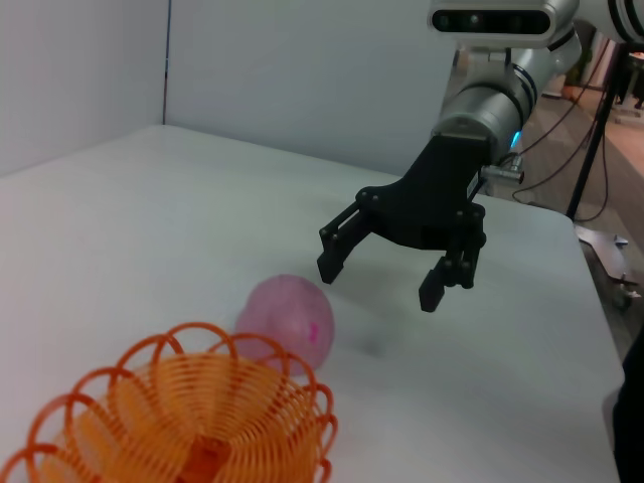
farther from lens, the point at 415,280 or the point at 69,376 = the point at 415,280
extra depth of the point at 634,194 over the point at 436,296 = 245.0 centimeters
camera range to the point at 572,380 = 43.3 centimeters
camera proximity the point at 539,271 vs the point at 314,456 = the point at 314,456
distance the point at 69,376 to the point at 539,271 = 43.8 centimeters
